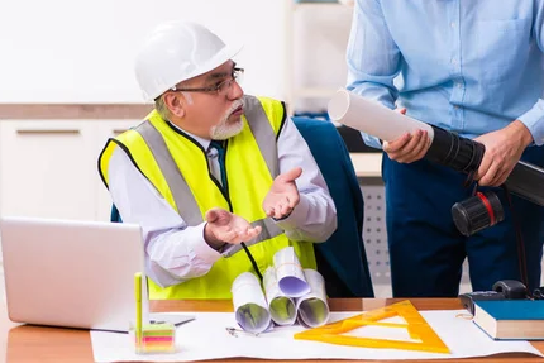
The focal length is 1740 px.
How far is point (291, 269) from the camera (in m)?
3.390
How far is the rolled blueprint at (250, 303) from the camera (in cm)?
332.1
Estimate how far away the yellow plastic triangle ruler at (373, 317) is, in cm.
331.2
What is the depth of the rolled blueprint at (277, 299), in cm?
334.6
